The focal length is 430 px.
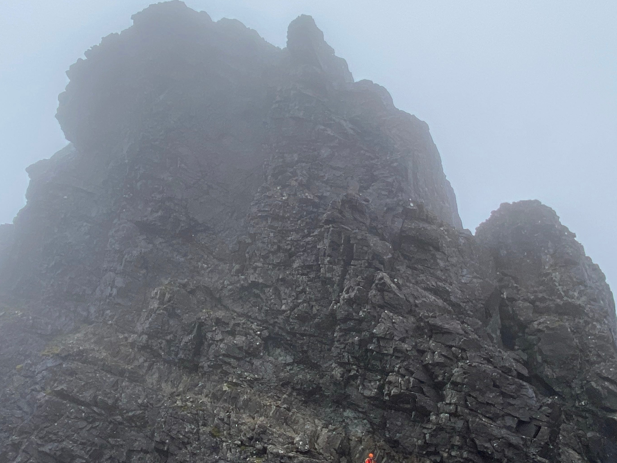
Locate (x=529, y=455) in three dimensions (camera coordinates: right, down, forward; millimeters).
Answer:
(16661, 16864, 29888)

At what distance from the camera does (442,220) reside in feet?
161

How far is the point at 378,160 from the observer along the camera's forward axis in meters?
59.5

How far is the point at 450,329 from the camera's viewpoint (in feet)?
120

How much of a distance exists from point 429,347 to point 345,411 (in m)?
9.25

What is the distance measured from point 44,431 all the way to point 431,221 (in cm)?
4406

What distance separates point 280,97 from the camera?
6659 cm

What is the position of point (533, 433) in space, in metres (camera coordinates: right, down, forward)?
(17.61, 15.77, 31.19)

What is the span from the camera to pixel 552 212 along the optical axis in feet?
163

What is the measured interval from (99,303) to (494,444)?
45767 mm

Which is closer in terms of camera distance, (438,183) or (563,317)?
(563,317)

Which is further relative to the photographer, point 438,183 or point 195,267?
point 438,183

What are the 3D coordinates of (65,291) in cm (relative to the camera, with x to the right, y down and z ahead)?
(-3172, 803, 5683)

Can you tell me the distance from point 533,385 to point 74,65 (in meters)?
84.0

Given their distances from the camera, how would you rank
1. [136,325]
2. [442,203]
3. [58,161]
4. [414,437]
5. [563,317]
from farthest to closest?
[58,161] > [442,203] > [136,325] > [563,317] > [414,437]

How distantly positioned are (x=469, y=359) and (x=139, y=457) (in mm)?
30470

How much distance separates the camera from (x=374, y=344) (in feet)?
121

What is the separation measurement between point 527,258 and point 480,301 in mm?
8878

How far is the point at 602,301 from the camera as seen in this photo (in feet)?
137

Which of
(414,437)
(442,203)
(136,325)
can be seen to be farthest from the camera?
(442,203)

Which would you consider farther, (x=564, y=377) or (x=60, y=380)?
(x=60, y=380)

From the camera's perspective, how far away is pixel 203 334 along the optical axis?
42459mm

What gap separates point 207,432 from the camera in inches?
1391
